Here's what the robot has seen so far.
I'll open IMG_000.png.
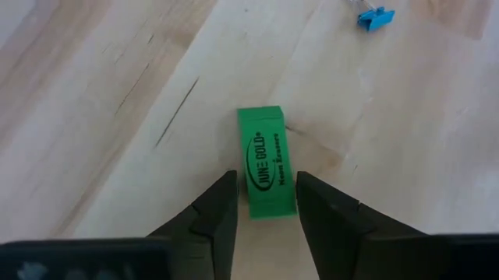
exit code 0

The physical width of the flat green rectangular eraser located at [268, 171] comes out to two centimetres.
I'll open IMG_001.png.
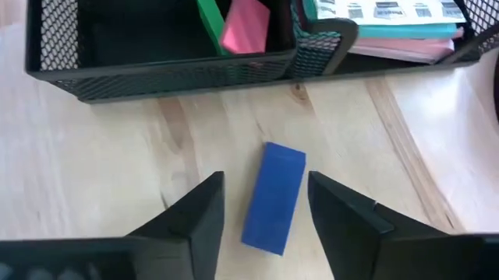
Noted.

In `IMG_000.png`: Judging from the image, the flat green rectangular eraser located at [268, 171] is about five centimetres long.
